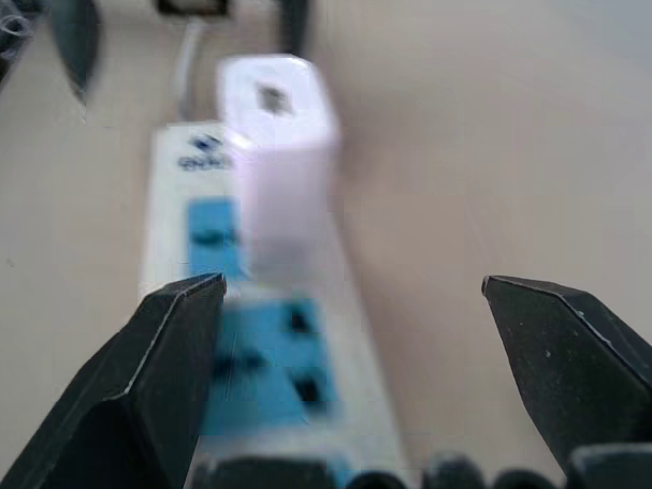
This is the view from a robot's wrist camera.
Answer this for the image: the blue socket faces at [264, 360] closer to the camera than pixel [184, 221]? Return a boolean.
Answer:
true
Give me the depth of pixel [256, 139]. Answer in inches. Digits only.
Answer:
4.0
Depth of pixel [6, 112] minus depth of pixel [619, 430]? Answer in inches. Digits only.
Answer:
5.8
Camera distance of pixel [262, 345]? Answer in inches. Digits only.
Answer:
4.6
Find the depth of pixel [299, 438]. Answer in inches. Digits only.
Answer:
4.0
Pixel [225, 305]: more than 2.3 inches from the lens or not? Return a boolean.
Answer:
true
Report the point-to-point distance between pixel [184, 221] and the blue socket faces at [264, 360]. Answer in inches. Digits only.
Answer:
2.3
